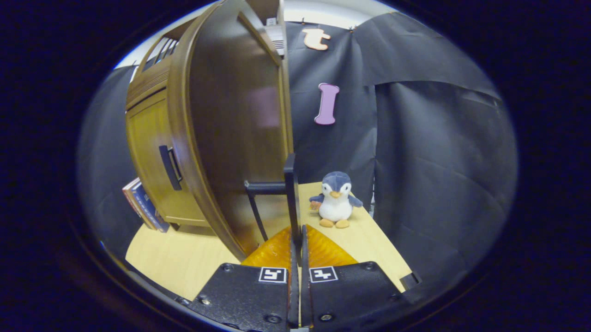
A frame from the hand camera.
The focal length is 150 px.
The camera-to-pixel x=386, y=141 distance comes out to 78cm.
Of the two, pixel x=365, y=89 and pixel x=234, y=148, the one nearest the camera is pixel x=234, y=148.
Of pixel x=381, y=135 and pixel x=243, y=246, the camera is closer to pixel x=243, y=246.
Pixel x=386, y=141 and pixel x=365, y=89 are 44cm apart.
